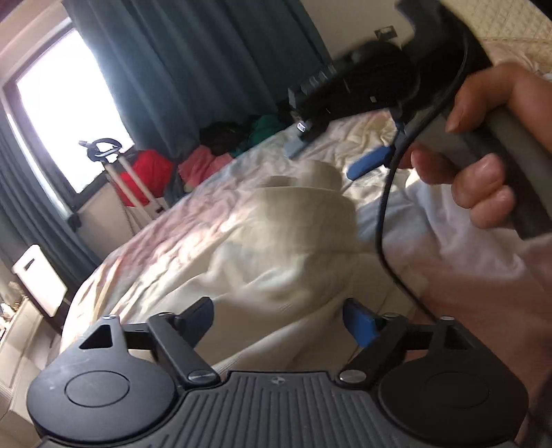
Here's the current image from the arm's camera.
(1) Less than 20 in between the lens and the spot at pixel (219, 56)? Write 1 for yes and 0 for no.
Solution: 0
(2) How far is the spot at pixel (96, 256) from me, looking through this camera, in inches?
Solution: Depth: 58.2 in.
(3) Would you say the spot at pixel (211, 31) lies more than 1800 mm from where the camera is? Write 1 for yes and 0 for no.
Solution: 0
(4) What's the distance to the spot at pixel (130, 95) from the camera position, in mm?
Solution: I'd say 1148 mm.
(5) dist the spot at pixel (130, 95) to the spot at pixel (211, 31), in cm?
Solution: roughly 61.6 cm
